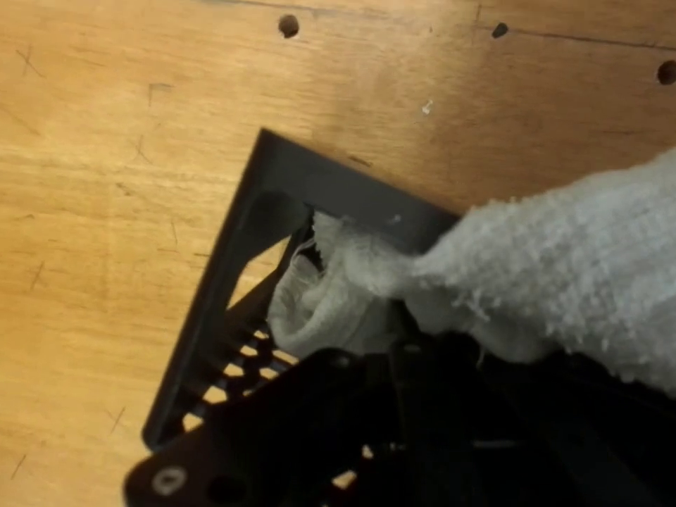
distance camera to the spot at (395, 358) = 12.4 cm
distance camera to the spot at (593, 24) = 21.3 cm
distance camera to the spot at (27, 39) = 24.1 cm
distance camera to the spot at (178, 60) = 23.5 cm
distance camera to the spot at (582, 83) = 21.7 cm
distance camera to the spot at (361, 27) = 22.3 cm
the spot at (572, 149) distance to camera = 22.2 cm
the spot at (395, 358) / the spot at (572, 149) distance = 14.7 cm
